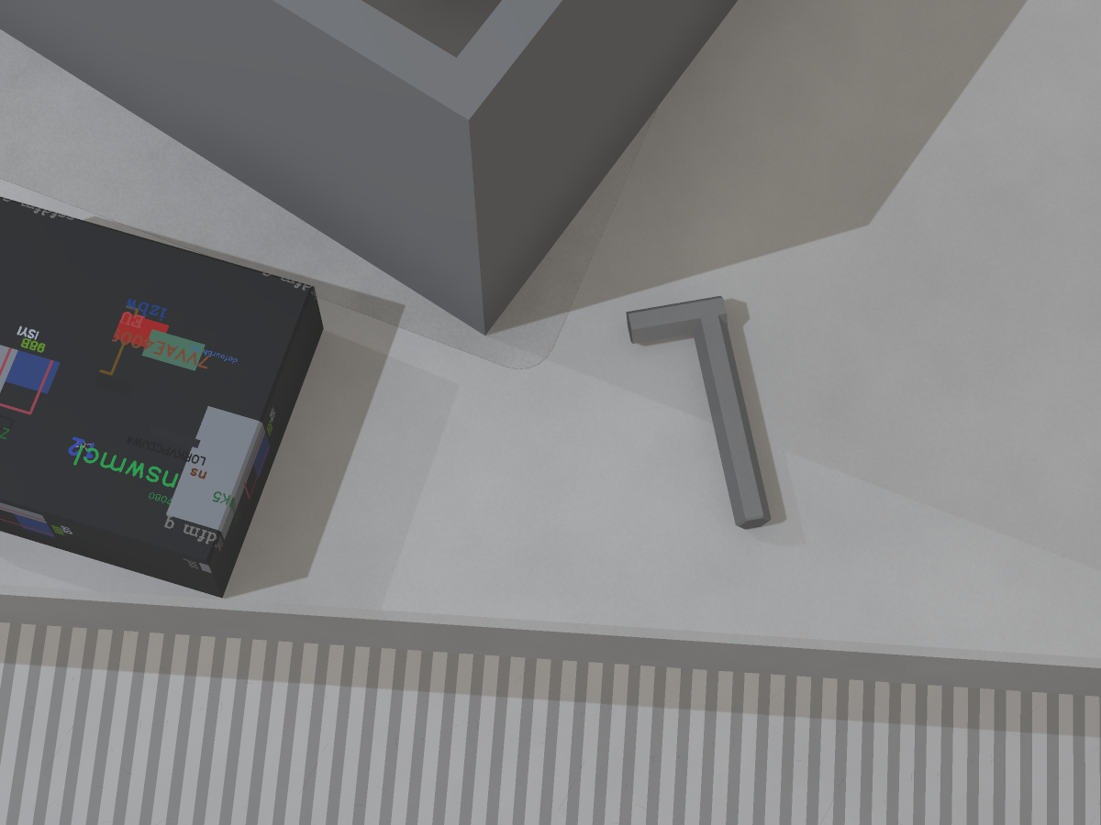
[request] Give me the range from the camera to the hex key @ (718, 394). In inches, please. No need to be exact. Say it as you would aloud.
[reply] Twenty-six inches
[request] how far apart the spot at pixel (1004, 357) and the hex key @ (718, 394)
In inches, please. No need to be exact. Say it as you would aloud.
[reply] Three inches
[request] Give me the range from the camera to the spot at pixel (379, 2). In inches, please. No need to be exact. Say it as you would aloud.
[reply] Twenty-eight inches
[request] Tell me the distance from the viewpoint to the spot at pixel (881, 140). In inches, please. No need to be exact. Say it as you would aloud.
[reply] Twenty-seven inches
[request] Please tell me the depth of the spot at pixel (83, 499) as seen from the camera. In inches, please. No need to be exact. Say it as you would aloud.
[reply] Twenty-five inches
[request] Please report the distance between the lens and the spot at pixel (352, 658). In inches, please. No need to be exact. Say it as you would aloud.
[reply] Sixty-four inches
